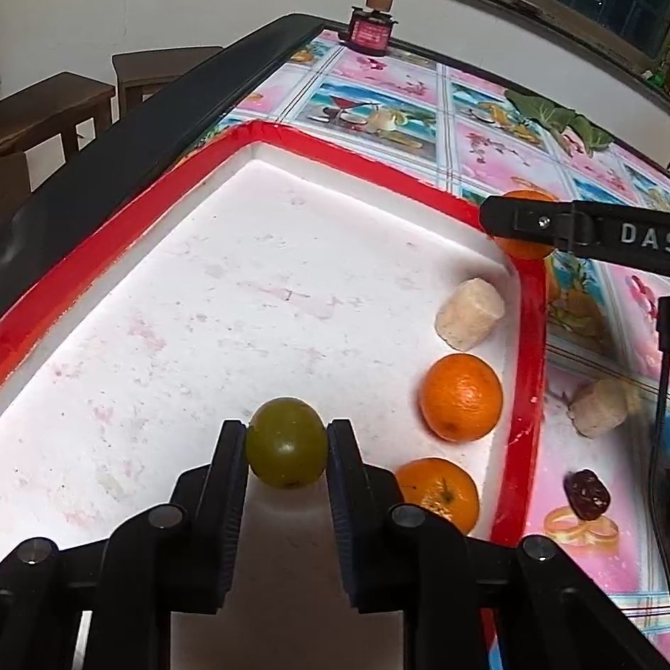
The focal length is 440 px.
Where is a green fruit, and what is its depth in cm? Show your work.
Pixel: (287, 441)
Edge pixels: (286, 397), (286, 489)
Apparent size = 489 − 397 = 92 px
True size ≈ 2.5 cm
Distance = focal length × true size ÷ apparent size = 440 × 2.5 ÷ 92 = 12.0 cm
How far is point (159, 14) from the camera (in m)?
1.151
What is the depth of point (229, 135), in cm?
25.4
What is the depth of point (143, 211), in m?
0.206
